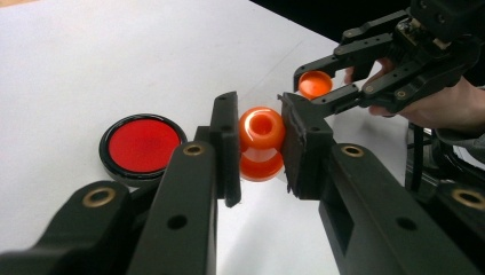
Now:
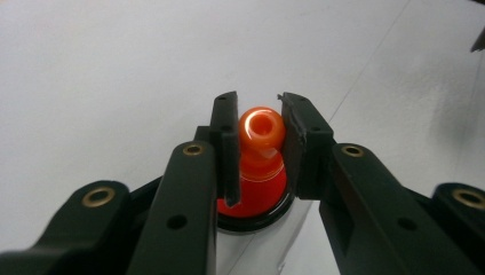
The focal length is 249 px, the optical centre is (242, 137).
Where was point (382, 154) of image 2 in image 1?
hidden
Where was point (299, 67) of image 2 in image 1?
[206, 82]
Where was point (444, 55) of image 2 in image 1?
hidden
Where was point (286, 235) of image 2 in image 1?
hidden
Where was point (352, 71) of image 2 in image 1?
[246, 87]
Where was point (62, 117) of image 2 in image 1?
[4, 107]
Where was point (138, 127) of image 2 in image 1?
[71, 117]
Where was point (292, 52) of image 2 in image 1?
[203, 72]
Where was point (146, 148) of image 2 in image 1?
[76, 131]
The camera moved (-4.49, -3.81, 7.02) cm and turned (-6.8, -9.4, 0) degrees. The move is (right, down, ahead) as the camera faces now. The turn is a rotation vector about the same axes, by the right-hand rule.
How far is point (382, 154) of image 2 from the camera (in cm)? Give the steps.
Match in image 1: hidden, so can't triangulate
Estimated depth: about 17.7 cm
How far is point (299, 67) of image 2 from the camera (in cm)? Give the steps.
Match in image 1: (206, 82)
Lens distortion: small
Corrected for the turn = (206, 82) rotated by (6.8, 9.4, 0) degrees = (247, 51)
Parallax in x = 247 - 299 = -52 px
Pixels from centre = 247 - 242 = 5 px
Depth = (focal length * move right - pixels from centre * move ahead) / parallax = (249 * (-4.49) - 5 * 7.02) / (-52) = (-1118.01 - 35.1) / (-52) = -1153.11 / (-52) = 22.2 cm
